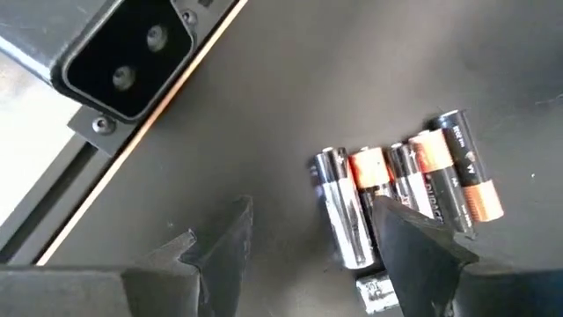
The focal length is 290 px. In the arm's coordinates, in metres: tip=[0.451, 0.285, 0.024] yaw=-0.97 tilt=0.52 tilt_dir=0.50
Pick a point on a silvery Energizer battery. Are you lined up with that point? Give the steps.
Silvery Energizer battery: at (350, 232)
Where the gripper would land: (306, 210)
Gap right in the image: about 0.015 m
Gap up in the image: about -0.008 m
Image right, in the arm's axes = (cos(yaw), sin(yaw)) = (cos(-0.97), sin(-0.97)) = (0.565, -0.825)
Image up, in the arm's axes = (-sin(yaw), cos(yaw)) = (0.825, 0.565)
Move = gap right * image right + gap up * image up = 0.015 * (0.565, -0.825) + (-0.008) * (0.825, 0.565) = (0.002, -0.017) m
Target = tip + move = (0.451, 0.285) + (0.002, -0.017) = (0.453, 0.268) m
Length of the move = sqrt(0.002^2 + (-0.017)^2) = 0.017 m
Lined up (within 0.02 m)? 0.017 < 0.02, so yes
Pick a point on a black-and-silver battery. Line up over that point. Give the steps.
Black-and-silver battery: at (411, 195)
Where the gripper would land: (306, 210)
Gap right in the image: about 0.039 m
Gap up in the image: about 0.006 m
Image right, in the arm's axes = (cos(yaw), sin(yaw)) = (cos(-0.97), sin(-0.97)) = (0.565, -0.825)
Image up, in the arm's axes = (-sin(yaw), cos(yaw)) = (0.825, 0.565)
Move = gap right * image right + gap up * image up = 0.039 * (0.565, -0.825) + 0.006 * (0.825, 0.565) = (0.027, -0.029) m
Target = tip + move = (0.451, 0.285) + (0.027, -0.029) = (0.478, 0.256) m
Length of the move = sqrt(0.027^2 + (-0.029)^2) = 0.040 m
Lined up already (within 0.02 m)? 0.040 >= 0.02, so no
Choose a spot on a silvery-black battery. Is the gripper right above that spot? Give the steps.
Silvery-black battery: at (374, 286)
Where the gripper would land: (306, 210)
Gap right in the image: about 0.025 m
Gap up in the image: about -0.029 m
Image right, in the arm's axes = (cos(yaw), sin(yaw)) = (cos(-0.97), sin(-0.97)) = (0.565, -0.825)
Image up, in the arm's axes = (-sin(yaw), cos(yaw)) = (0.825, 0.565)
Move = gap right * image right + gap up * image up = 0.025 * (0.565, -0.825) + (-0.029) * (0.825, 0.565) = (-0.010, -0.037) m
Target = tip + move = (0.451, 0.285) + (-0.010, -0.037) = (0.441, 0.248) m
Length of the move = sqrt((-0.010)^2 + (-0.037)^2) = 0.038 m
Lined up (within 0.02 m)? 0.038 >= 0.02, so no
